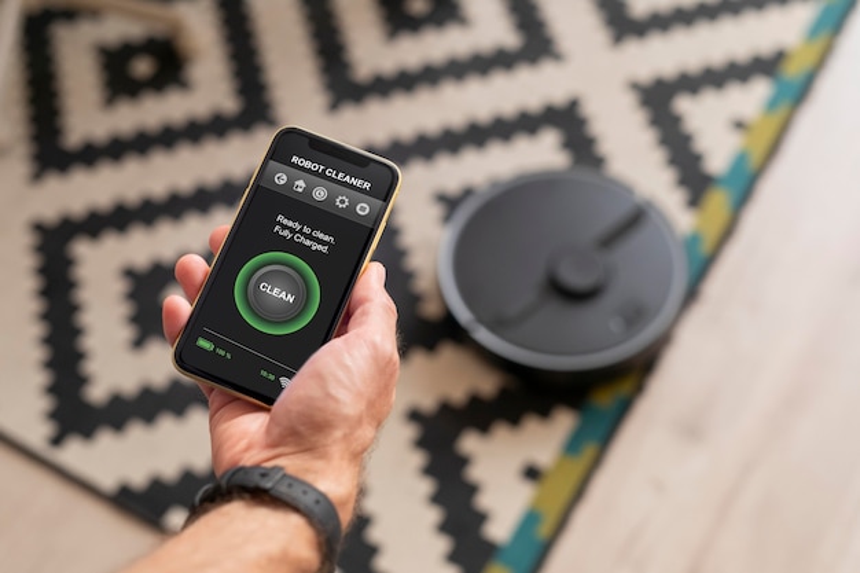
Confirm or deny: the robot vacuum cleaner is wider than 0.8 m. no
